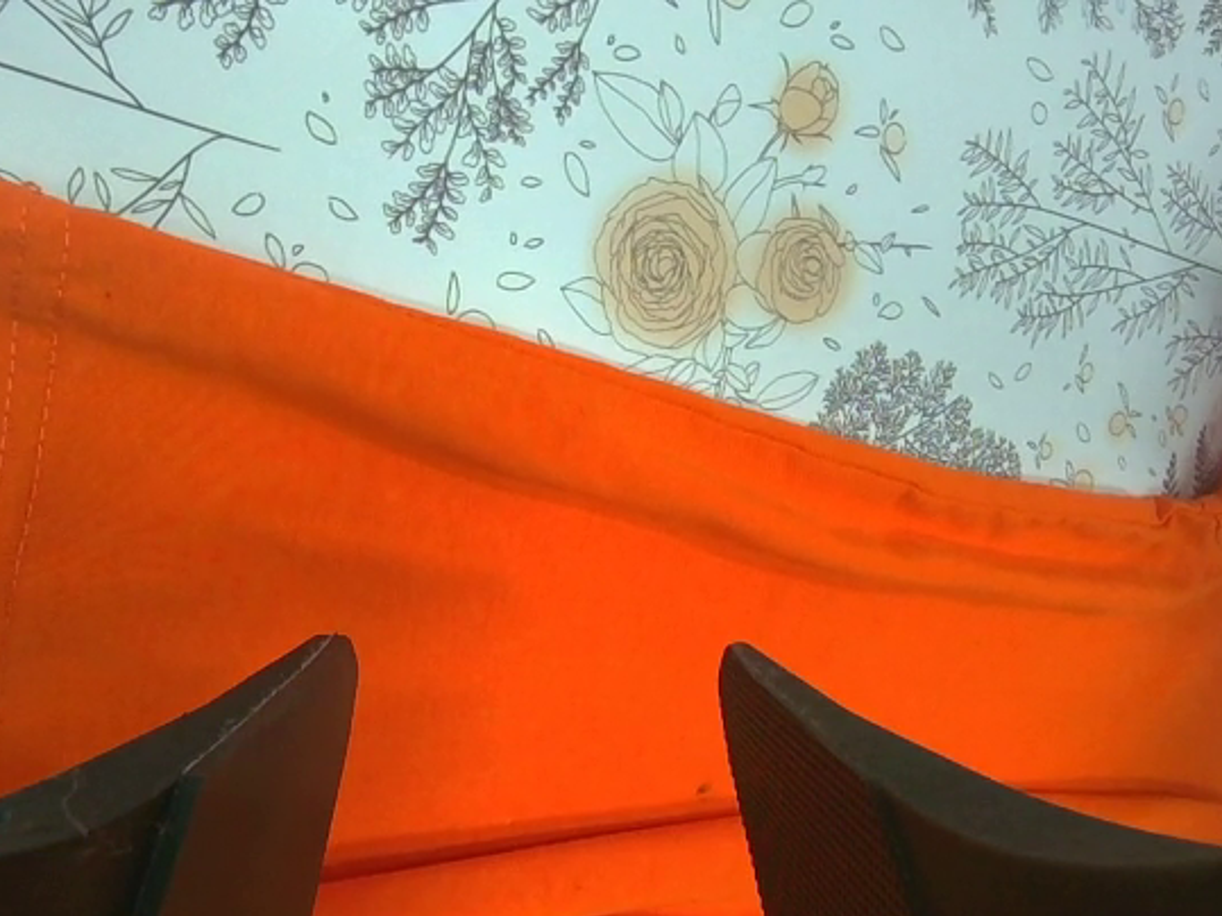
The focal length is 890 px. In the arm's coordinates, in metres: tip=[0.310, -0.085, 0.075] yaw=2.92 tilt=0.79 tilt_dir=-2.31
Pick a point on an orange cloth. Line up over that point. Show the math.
Orange cloth: at (511, 522)
Spot straight below the gripper: (418, 584)
Offset right in the image ≈ 0.022 m
Offset up in the image ≈ 0.013 m
Image right, in the arm's axes = (cos(yaw), sin(yaw)) = (cos(2.92), sin(2.92)) = (-0.976, 0.220)
Image up, in the arm's axes = (-sin(yaw), cos(yaw)) = (-0.220, -0.976)
Move = offset right × image right + offset up × image up = 0.022 × (-0.976, 0.220) + 0.013 × (-0.220, -0.976) = (-0.024, -0.008) m
Target = tip + move = (0.310, -0.085) + (-0.024, -0.008) = (0.286, -0.093) m
Distance to move = √((-0.024)² + (-0.008)²) = 0.025 m
Lined up before moving (within 0.02 m)? 0.025 ≥ 0.02, so no
